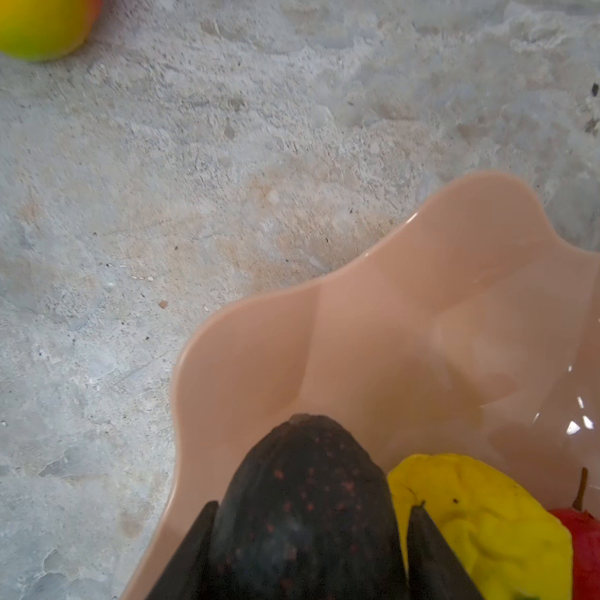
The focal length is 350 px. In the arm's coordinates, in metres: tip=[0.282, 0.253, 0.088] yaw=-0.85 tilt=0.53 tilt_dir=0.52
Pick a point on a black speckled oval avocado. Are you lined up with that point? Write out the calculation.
Black speckled oval avocado: pixel (307, 511)
Where the gripper would land: (330, 519)
Gap right in the image ≈ -0.007 m
Gap up in the image ≈ 0.014 m
Image right, in the arm's axes = (cos(yaw), sin(yaw)) = (cos(-0.85), sin(-0.85)) = (0.660, -0.751)
Image up, in the arm's axes = (-sin(yaw), cos(yaw)) = (0.751, 0.660)
Move = gap right × image right + gap up × image up = -0.007 × (0.660, -0.751) + 0.014 × (0.751, 0.660) = (0.006, 0.014) m
Goal = tip + move = (0.282, 0.253) + (0.006, 0.014) = (0.288, 0.267) m
Length of the move = √(0.006² + 0.014²) = 0.015 m
Lined up (within 0.02 m)? 0.015 < 0.02, so yes
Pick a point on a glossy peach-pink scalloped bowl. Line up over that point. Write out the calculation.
Glossy peach-pink scalloped bowl: pixel (469, 328)
Where the gripper would land: (330, 519)
Gap right in the image ≈ 0.068 m
Gap up in the image ≈ 0.049 m
Image right, in the arm's axes = (cos(yaw), sin(yaw)) = (cos(-0.85), sin(-0.85)) = (0.660, -0.751)
Image up, in the arm's axes = (-sin(yaw), cos(yaw)) = (0.751, 0.660)
Move = gap right × image right + gap up × image up = 0.068 × (0.660, -0.751) + 0.049 × (0.751, 0.660) = (0.082, -0.019) m
Goal = tip + move = (0.282, 0.253) + (0.082, -0.019) = (0.364, 0.234) m
Length of the move = √(0.082² + (-0.019)²) = 0.084 m
Lined up before the move (within 0.02 m)? 0.084 ≥ 0.02, so no
